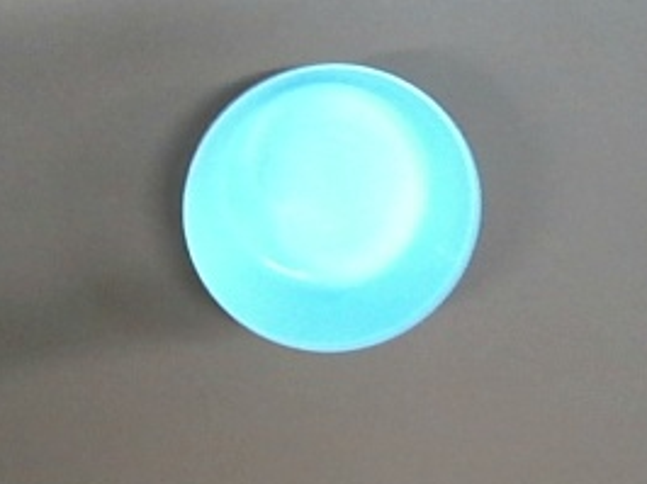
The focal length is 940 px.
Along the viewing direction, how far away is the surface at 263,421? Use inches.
Approximately 17.9in

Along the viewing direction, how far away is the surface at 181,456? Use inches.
Approximately 18.1in

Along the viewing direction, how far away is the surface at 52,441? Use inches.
Approximately 17.8in

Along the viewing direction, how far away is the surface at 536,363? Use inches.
Approximately 17.9in

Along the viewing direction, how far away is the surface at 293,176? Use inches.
Approximately 16.3in

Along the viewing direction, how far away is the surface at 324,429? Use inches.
Approximately 18.1in

